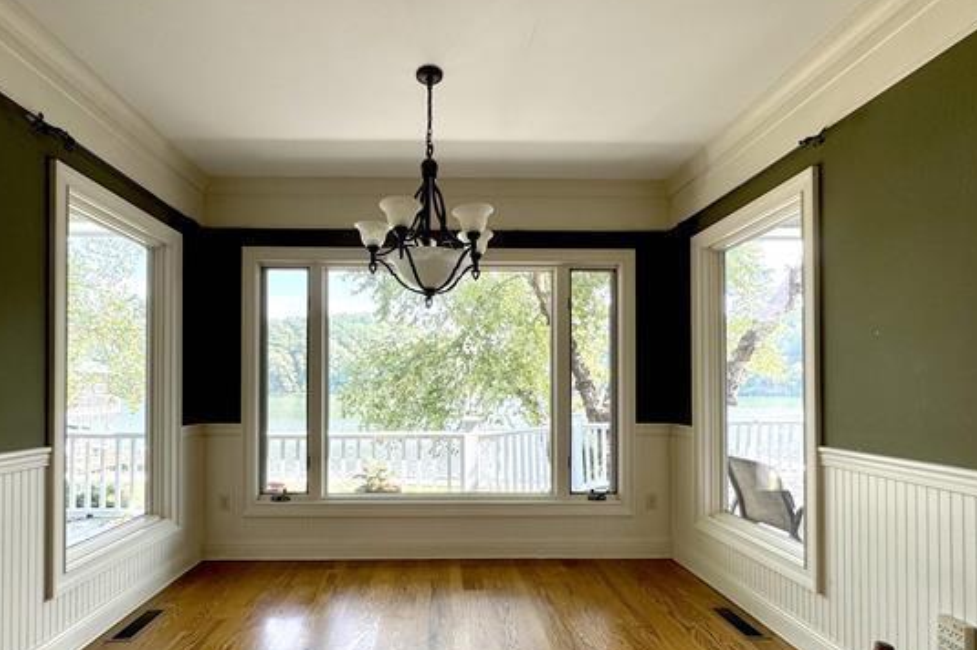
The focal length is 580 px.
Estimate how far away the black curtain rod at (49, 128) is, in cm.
259.4
